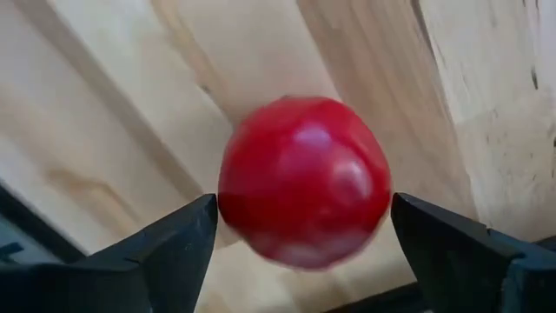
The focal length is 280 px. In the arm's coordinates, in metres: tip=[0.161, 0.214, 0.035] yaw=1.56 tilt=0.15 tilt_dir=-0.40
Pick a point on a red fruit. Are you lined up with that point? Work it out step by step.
Red fruit: pixel (304, 183)
Going straight down, the gripper lands at: (310, 205)
Error right in the image ≈ -0.003 m
Error up in the image ≈ 0.018 m
Image right, in the arm's axes = (cos(yaw), sin(yaw)) = (cos(1.56), sin(1.56)) = (0.011, 1.000)
Image up, in the arm's axes = (-sin(yaw), cos(yaw)) = (-1.000, 0.011)
Move = error right × image right + error up × image up = -0.003 × (0.011, 1.000) + 0.018 × (-1.000, 0.011) = (-0.018, -0.003) m
New position = tip + move = (0.161, 0.214) + (-0.018, -0.003) = (0.143, 0.211) m
Length of the move = √((-0.018)² + (-0.003)²) = 0.018 m
Lined up (within 0.02 m)? 0.018 < 0.02, so yes
